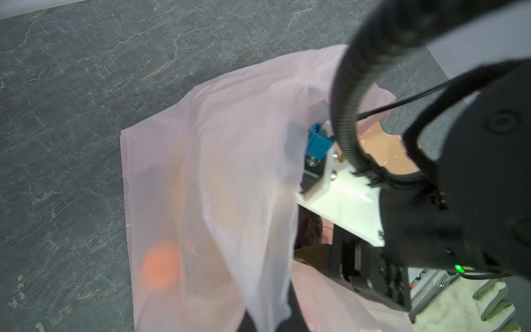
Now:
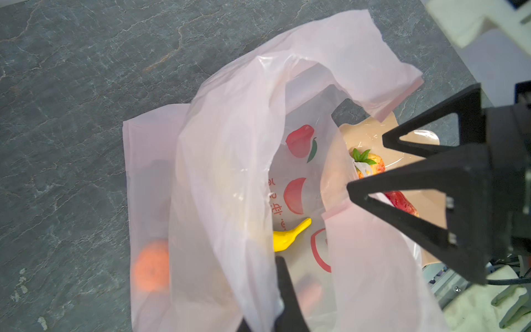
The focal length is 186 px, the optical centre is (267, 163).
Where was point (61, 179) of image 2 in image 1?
[59, 187]
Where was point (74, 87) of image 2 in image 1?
[72, 97]
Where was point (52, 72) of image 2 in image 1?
[50, 82]
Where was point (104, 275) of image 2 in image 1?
[101, 280]
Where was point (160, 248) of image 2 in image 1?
[157, 252]
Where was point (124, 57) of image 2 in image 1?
[121, 68]
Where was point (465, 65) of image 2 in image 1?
[445, 74]
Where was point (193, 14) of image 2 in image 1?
[188, 26]
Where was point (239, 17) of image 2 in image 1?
[232, 30]
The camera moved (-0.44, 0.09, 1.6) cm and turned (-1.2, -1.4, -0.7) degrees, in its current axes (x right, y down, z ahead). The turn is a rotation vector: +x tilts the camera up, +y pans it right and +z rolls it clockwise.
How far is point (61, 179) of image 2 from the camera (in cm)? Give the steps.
Same point in image 1: (59, 187)
Lens distortion: small
Without the rotation = (59, 187) rotated by (1.2, 1.4, 0.7) degrees = (69, 180)
Shift in x = 69 - 61 = 8 px, too small to triangulate
Estimated depth ≈ 27.6 cm
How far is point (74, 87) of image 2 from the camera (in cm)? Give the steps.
Same point in image 1: (72, 97)
Lens distortion: small
Without the rotation = (72, 97) rotated by (1.2, 1.4, 0.7) degrees = (81, 92)
Shift in x = 81 - 74 = 7 px, too small to triangulate
Estimated depth ≈ 30.6 cm
